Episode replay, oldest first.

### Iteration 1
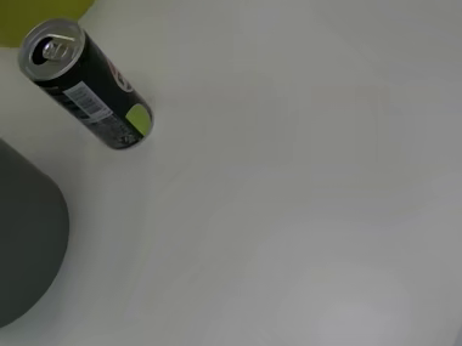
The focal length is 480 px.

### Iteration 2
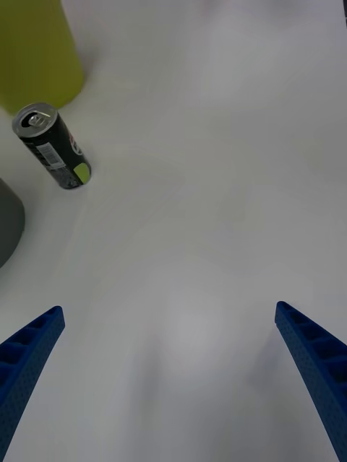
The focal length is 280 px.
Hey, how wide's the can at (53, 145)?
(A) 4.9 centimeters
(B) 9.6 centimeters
(A) 4.9 centimeters
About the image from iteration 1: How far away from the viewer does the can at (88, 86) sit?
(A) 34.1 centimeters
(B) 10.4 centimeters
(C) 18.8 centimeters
(A) 34.1 centimeters
